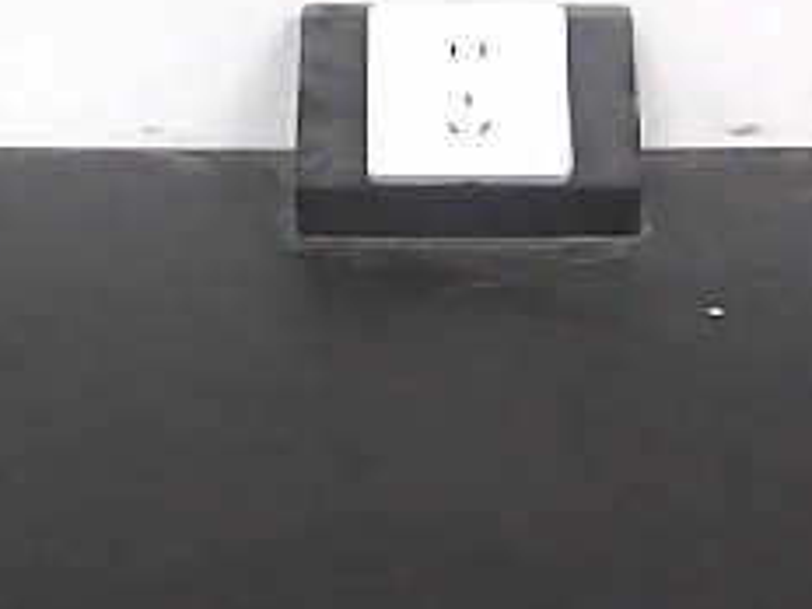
What is the depth value of the wall socket at (467, 78)?
A. 120.9 cm
B. 198.5 cm
C. 44.8 cm
D. 73.6 cm

D.

Give your best guess for how wide the wall socket at (467, 78) is.
A. 8.5 cm
B. 18.3 cm

A.

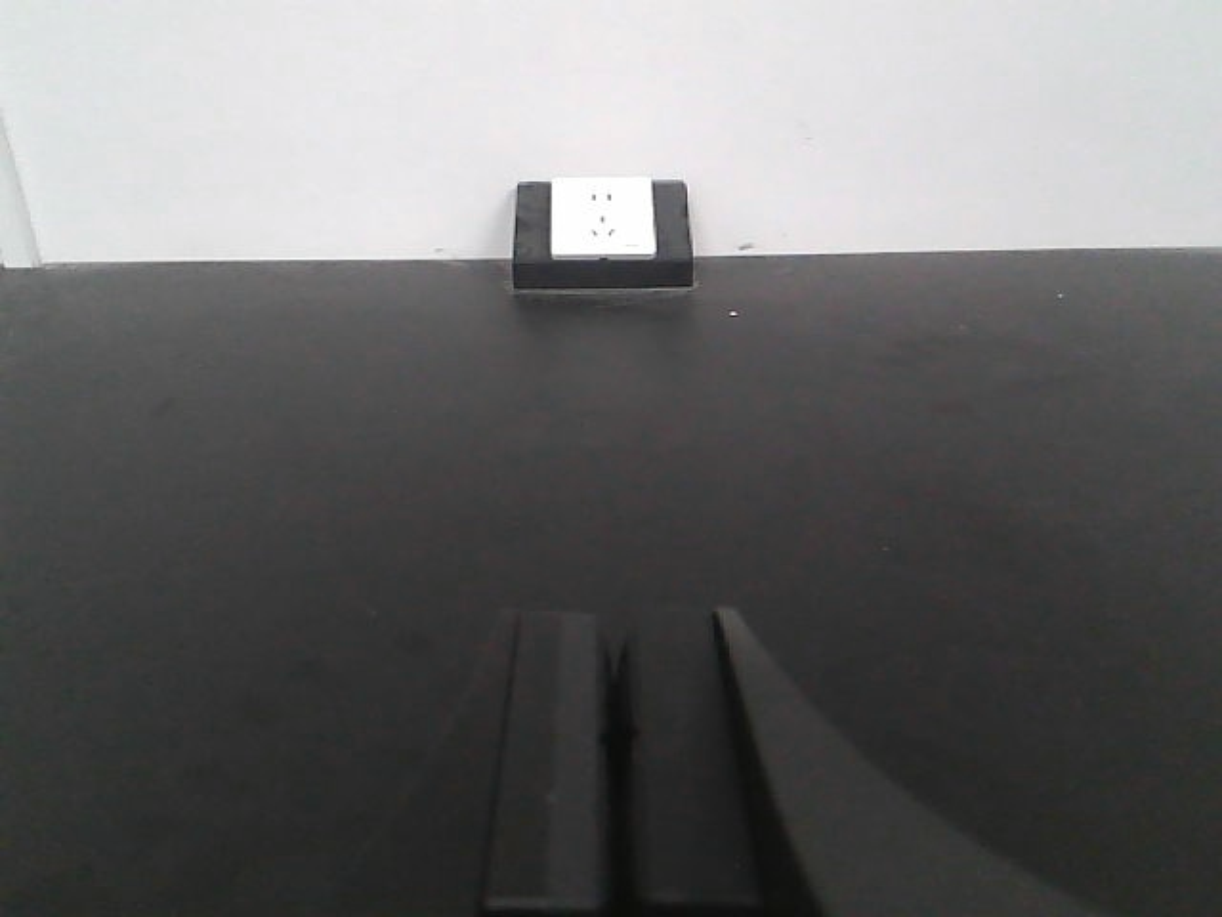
What is the depth value of the wall socket at (600, 214)?
A. 46.0 cm
B. 132.6 cm
C. 78.1 cm
D. 225.0 cm

C.

